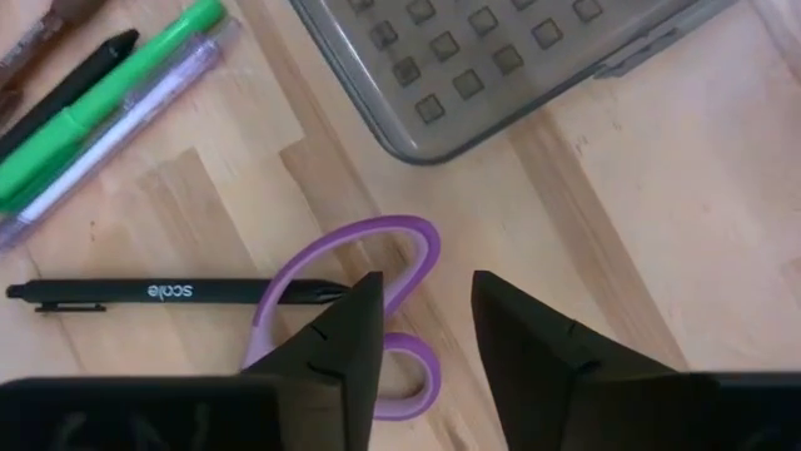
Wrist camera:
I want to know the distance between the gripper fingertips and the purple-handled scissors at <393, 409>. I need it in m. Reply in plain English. About 0.077m.
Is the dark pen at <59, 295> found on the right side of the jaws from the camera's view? no
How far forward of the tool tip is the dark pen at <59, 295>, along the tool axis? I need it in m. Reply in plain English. 0.052m more.
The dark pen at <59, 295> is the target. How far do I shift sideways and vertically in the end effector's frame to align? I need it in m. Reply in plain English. It's 0.151m left and 0.031m down.
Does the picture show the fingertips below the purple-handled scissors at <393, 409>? No.
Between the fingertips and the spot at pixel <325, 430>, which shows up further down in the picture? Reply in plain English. The spot at pixel <325, 430> is further down in the picture.
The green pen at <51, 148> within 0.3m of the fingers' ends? yes
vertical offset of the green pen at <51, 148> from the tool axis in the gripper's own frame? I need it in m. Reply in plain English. You'd move 0.027m up.
